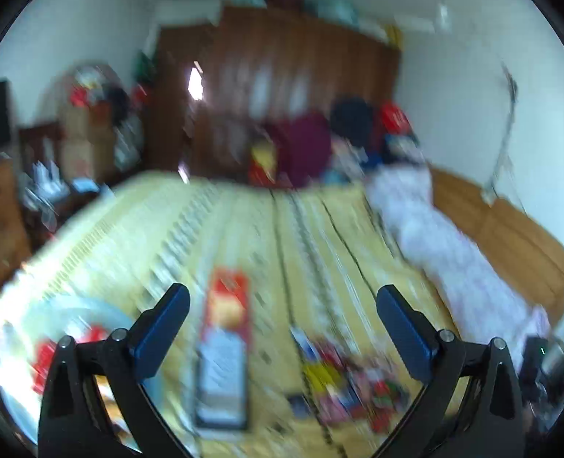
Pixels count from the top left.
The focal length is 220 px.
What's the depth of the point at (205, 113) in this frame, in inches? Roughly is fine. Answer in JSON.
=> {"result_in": 73}
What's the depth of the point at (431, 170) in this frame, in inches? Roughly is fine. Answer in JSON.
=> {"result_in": 54}
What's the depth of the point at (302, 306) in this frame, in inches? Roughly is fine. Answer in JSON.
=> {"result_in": 26}
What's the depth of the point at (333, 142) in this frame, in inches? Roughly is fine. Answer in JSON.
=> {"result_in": 68}
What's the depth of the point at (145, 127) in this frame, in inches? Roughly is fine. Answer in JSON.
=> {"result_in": 84}
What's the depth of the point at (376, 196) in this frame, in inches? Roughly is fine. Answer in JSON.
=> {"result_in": 49}
